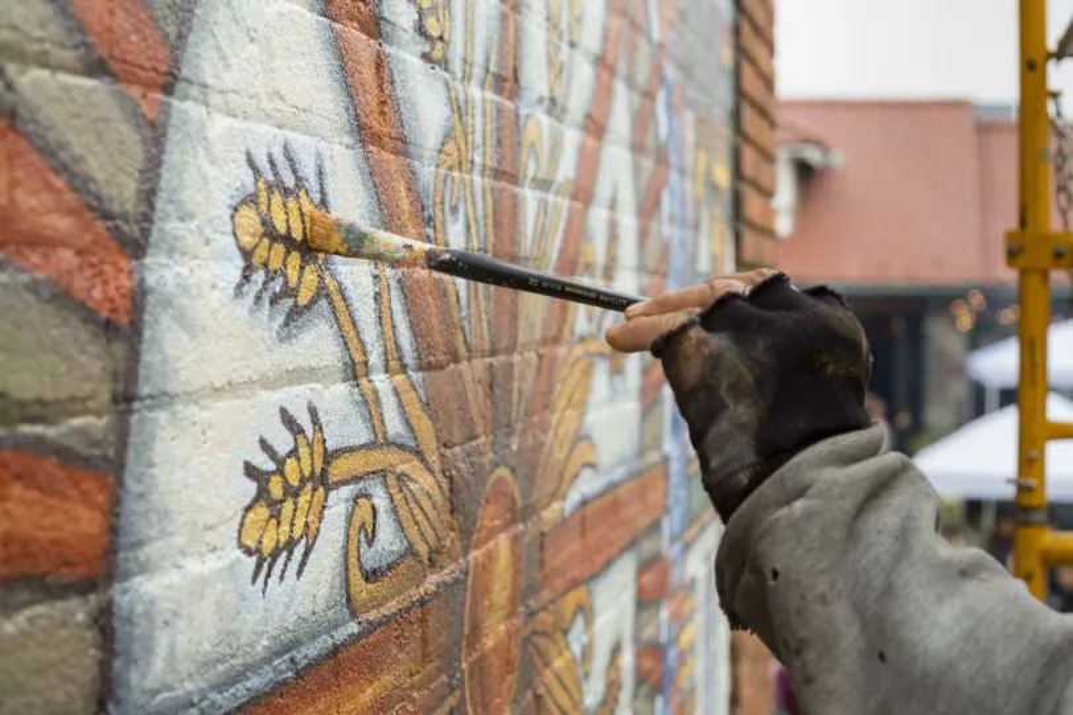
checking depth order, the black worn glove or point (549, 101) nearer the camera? The black worn glove
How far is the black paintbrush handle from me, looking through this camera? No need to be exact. 43 inches
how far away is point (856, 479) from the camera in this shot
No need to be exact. 38 inches
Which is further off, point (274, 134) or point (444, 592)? Point (444, 592)
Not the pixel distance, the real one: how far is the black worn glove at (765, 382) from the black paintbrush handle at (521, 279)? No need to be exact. 7 inches
